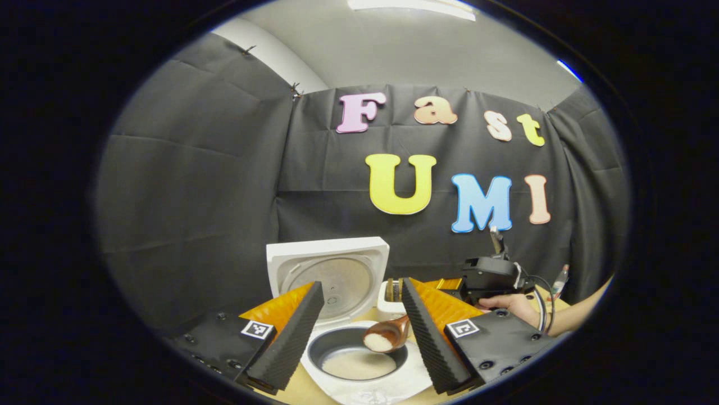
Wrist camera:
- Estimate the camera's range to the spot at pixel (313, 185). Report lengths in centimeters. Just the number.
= 91.8
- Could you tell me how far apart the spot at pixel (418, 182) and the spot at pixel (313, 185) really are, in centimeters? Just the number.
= 54.2
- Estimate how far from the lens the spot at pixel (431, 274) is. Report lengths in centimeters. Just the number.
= 77.7
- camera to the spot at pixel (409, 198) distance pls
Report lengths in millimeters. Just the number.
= 841
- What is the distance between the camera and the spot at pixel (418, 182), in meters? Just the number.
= 0.839
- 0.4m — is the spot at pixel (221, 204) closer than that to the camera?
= no
